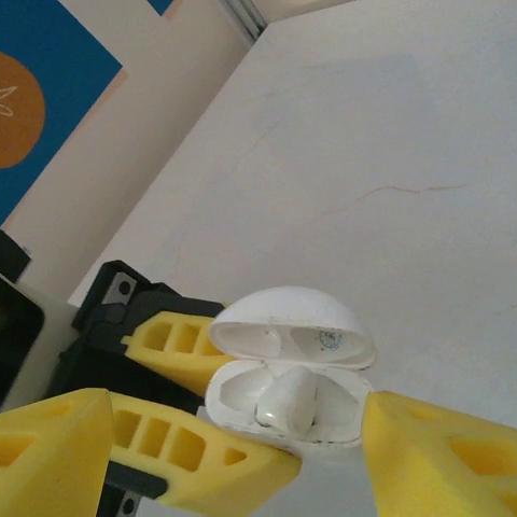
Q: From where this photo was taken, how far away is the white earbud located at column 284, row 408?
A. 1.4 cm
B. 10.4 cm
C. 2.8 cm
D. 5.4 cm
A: B
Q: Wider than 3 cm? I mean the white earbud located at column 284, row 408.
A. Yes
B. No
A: B
